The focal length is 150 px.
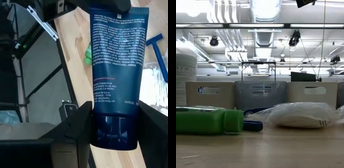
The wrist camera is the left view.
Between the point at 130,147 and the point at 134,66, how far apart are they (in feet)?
0.156

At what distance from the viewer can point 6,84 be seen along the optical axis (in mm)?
2503

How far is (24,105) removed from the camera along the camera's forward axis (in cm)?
240.0

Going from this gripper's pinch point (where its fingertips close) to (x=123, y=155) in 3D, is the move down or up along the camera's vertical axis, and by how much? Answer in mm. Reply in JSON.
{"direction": "down", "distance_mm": 140}

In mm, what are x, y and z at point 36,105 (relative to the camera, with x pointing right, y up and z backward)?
(-656, -301, -2204)

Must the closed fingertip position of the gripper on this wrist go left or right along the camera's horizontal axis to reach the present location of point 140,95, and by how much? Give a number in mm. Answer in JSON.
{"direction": "right", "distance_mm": 92}

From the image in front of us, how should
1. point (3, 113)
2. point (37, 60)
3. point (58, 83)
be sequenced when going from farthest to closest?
1. point (37, 60)
2. point (3, 113)
3. point (58, 83)

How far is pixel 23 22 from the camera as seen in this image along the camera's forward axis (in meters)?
3.012

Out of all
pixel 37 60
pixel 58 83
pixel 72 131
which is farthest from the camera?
pixel 37 60

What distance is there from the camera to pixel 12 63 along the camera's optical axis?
2.817 m

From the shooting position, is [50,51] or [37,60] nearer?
[50,51]

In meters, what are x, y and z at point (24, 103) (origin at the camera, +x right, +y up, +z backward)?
(-0.901, -0.293, -2.427)

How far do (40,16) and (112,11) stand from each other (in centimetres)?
12.9

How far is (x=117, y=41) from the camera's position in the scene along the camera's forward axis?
0.092 meters

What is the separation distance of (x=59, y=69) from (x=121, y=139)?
1.970 metres

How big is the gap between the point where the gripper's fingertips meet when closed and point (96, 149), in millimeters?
309

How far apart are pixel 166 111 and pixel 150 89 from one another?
5.2cm

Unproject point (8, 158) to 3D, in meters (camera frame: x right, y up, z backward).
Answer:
(-0.018, -0.018, -0.039)

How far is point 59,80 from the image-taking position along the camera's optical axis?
6.429 feet

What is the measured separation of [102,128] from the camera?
8.6cm

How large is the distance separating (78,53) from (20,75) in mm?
2446

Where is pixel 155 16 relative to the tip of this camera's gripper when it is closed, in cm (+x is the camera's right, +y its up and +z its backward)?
(14.4, 17.6, -23.0)

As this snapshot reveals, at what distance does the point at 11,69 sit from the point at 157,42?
2.779m

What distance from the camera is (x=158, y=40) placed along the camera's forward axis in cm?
32.2

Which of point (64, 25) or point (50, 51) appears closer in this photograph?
point (64, 25)

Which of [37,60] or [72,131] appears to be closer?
[72,131]

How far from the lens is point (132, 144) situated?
0.084 meters
